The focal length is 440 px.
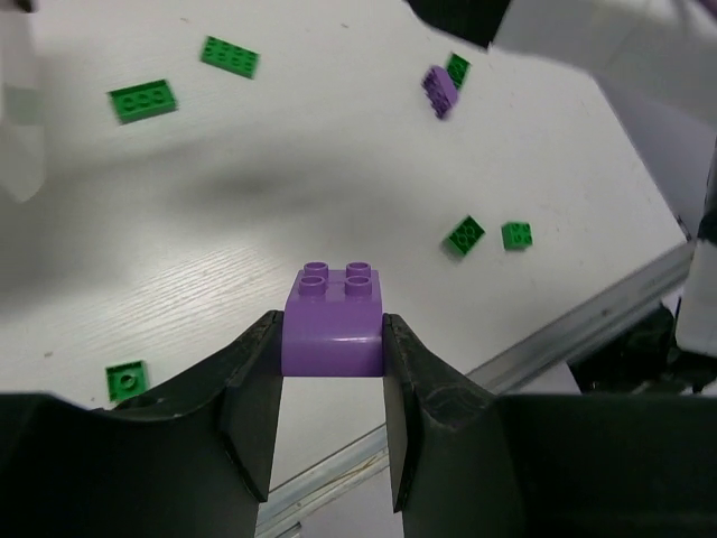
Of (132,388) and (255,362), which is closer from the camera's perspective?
(255,362)

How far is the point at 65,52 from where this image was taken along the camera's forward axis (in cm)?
47.6

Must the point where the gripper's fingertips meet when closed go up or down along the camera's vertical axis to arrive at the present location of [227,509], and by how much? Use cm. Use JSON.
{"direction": "down", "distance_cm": 2.7}

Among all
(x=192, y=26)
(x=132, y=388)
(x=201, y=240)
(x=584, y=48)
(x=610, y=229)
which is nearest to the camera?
(x=584, y=48)

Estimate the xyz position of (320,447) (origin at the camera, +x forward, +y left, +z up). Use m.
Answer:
(0.453, 0.030, -0.180)

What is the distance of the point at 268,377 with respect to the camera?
0.376 feet

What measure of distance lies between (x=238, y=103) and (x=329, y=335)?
46.4cm

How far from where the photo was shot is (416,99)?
0.601 meters

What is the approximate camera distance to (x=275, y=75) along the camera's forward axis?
546mm

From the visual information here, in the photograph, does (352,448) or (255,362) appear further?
(352,448)

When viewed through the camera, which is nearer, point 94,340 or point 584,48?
point 584,48

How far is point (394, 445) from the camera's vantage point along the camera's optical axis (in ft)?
0.339

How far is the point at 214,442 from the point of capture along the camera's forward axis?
0.238ft

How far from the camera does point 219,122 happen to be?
1.669ft

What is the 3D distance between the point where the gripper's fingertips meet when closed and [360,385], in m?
0.349

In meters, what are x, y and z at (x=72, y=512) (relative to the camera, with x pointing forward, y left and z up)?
(0.041, 0.026, -0.023)

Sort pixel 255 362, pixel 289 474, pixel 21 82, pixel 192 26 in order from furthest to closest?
1. pixel 192 26
2. pixel 289 474
3. pixel 21 82
4. pixel 255 362

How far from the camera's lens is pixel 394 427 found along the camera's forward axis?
0.103 m

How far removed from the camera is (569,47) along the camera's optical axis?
26.1cm

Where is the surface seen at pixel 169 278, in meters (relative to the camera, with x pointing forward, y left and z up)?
(0.451, 0.185, -0.005)

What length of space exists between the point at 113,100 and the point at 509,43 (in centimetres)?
40.5

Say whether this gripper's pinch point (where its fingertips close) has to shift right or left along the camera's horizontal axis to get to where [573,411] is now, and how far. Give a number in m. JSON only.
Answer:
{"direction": "right", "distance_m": 0.022}

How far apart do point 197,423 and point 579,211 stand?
0.685m

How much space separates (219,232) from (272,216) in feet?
0.204

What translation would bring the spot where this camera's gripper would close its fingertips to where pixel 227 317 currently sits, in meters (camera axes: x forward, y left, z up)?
(0.308, 0.122, -0.030)

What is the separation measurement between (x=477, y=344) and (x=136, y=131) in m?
0.463

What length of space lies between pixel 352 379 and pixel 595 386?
0.329 meters
